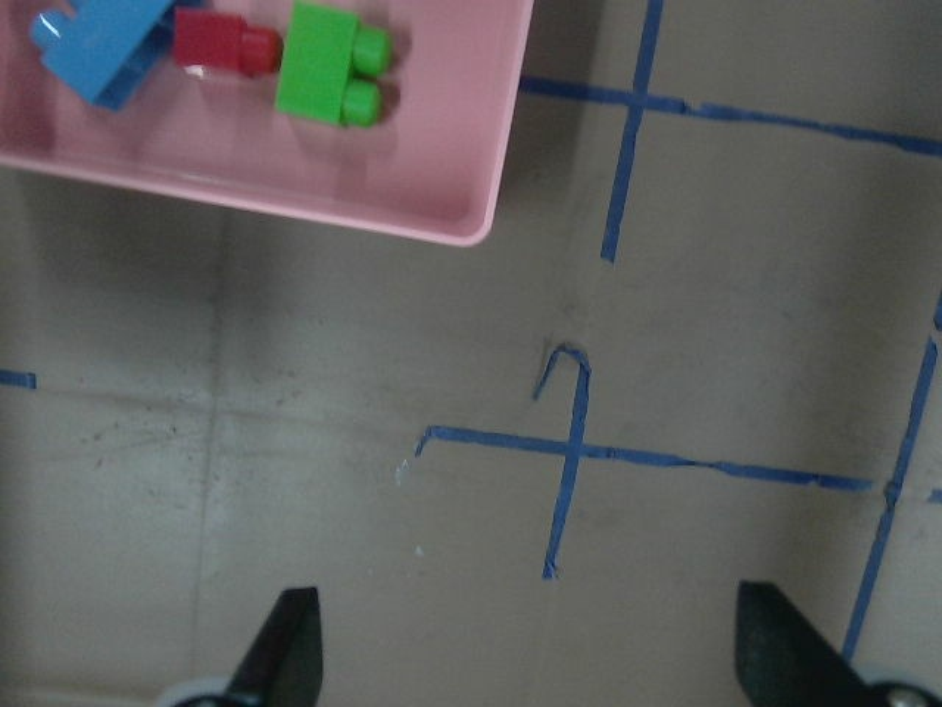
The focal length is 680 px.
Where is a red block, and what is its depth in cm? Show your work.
Location: (217, 40)
Edges: (175, 35), (281, 50)
Apparent span = sqrt((281 - 175)**2 + (50 - 35)**2) = 107 px
Actual span ~ 5.9 cm
Distance from the camera = focal length * actual span / apparent span = 680 * 5.9 / 107 = 37.5 cm
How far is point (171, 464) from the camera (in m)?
0.479
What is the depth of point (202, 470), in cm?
48.1
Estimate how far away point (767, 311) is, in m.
0.469
